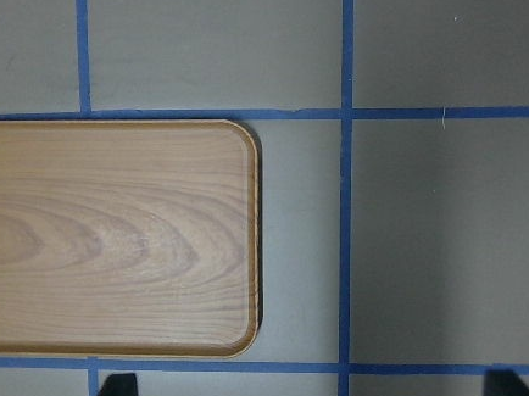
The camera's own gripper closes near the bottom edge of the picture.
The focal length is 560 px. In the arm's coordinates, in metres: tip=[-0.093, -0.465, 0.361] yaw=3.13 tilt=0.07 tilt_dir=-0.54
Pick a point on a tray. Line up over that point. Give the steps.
Tray: at (94, 234)
Going straight down, the gripper lands at: (298, 215)
Gap right in the picture ≈ -0.194 m
Gap up in the picture ≈ -0.017 m
Picture right, in the arm's axes = (cos(yaw), sin(yaw)) = (cos(3.13), sin(3.13)) = (-1.000, 0.012)
Picture up, in the arm's axes = (-sin(yaw), cos(yaw)) = (-0.012, -1.000)
Move = gap right × picture right + gap up × picture up = -0.194 × (-1.000, 0.012) + (-0.017) × (-0.012, -1.000) = (0.194, 0.015) m
New position = tip + move = (-0.093, -0.465) + (0.194, 0.015) = (0.101, -0.450) m
Length of the move = √(0.194² + 0.015²) = 0.195 m
Lined up before the move (within 0.02 m)? 0.195 ≥ 0.02, so no
